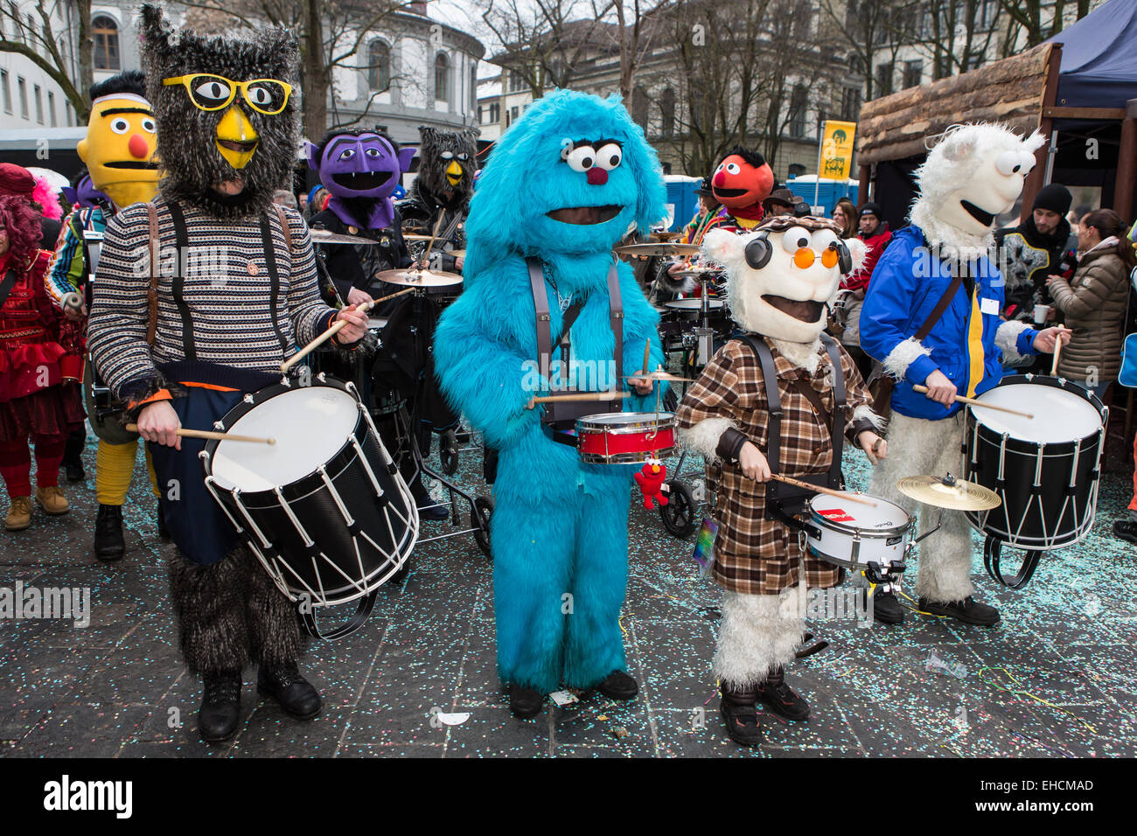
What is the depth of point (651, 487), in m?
2.74
